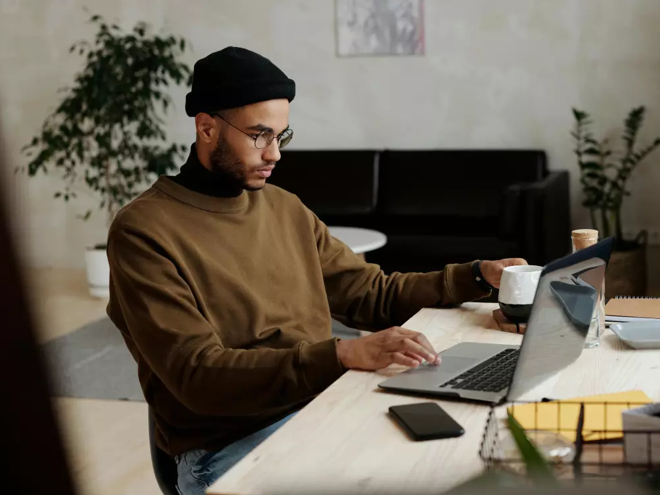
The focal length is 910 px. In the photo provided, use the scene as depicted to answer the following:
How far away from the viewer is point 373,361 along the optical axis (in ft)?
4.68

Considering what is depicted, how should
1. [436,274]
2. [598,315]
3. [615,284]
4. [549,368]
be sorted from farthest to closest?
[615,284] → [436,274] → [598,315] → [549,368]

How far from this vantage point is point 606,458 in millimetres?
1004

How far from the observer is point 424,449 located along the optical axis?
1.12m

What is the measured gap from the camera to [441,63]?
5.28 metres

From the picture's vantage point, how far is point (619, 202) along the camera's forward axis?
4.74 meters

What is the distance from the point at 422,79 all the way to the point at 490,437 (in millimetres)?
4413

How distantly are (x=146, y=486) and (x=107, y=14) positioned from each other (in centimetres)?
396

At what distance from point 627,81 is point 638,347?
12.3 feet

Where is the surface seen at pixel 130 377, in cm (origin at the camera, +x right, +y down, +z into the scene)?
(-83, 54, 378)

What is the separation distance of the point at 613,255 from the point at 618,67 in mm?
1078

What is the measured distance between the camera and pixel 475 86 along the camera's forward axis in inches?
206

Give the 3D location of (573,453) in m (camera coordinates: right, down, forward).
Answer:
(0.27, 0.23, 1.03)

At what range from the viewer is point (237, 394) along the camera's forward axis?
1.45m

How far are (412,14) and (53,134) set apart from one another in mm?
2431

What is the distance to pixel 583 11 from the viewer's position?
4982 mm

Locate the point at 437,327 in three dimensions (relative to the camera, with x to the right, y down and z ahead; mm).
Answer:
(201, 149, 1716)

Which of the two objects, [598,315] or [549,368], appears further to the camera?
[598,315]

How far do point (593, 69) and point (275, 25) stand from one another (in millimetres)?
1892

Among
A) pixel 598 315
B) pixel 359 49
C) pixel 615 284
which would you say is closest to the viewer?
pixel 598 315

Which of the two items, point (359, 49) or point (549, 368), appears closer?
point (549, 368)

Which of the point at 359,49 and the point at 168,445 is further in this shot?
the point at 359,49

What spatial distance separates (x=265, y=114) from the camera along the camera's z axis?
1716mm
